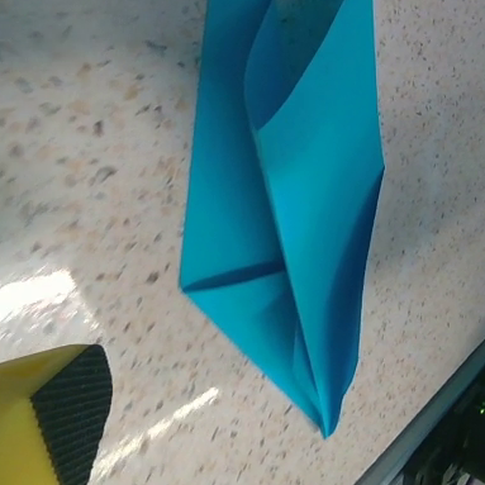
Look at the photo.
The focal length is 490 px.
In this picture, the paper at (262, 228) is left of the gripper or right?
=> Going by the photo, left.
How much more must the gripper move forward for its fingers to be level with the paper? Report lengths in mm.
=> Something like 85 mm.
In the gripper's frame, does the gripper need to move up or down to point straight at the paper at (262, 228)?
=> It's down in the gripper's frame.
